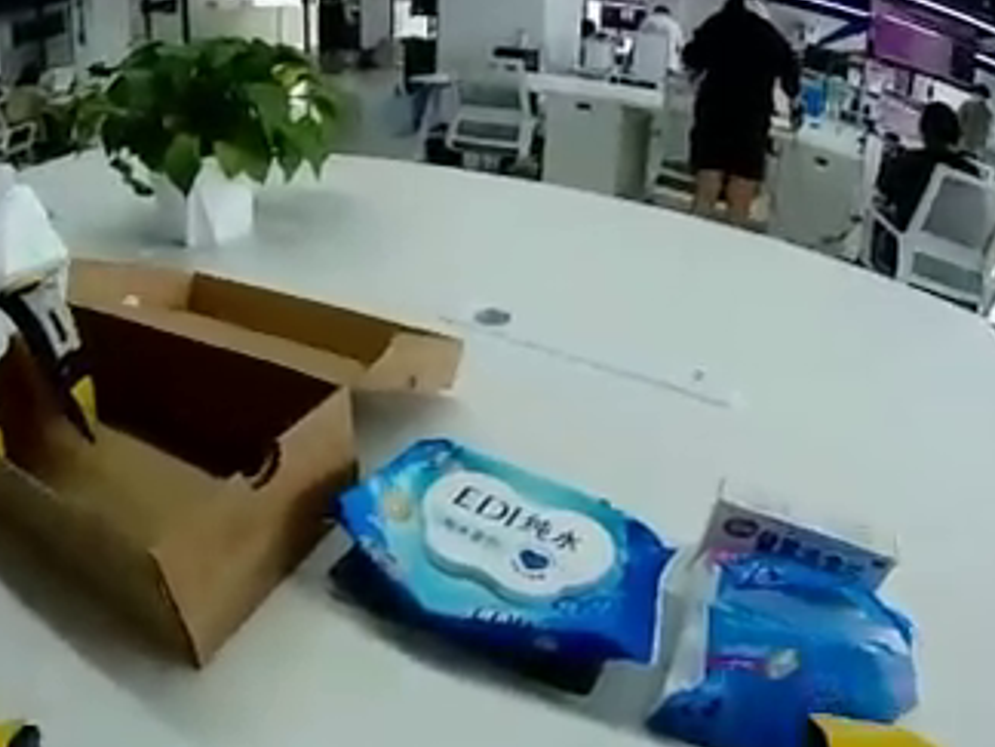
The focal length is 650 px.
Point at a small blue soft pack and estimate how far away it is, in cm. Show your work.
Pixel: (514, 561)
Endpoints: (343, 496), (655, 618)
Size in the image = sqrt((655 - 343)^2 + (618 - 496)^2) = 335 px
True size: about 17.3 cm
Distance from the camera = focal length * true size / size in the image = 650 * 17.3 / 335 = 33.6 cm
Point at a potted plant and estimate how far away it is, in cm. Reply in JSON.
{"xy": [201, 121], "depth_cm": 69.1}
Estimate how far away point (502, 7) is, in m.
4.49
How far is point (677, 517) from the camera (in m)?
0.41
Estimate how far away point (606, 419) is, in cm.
49.8
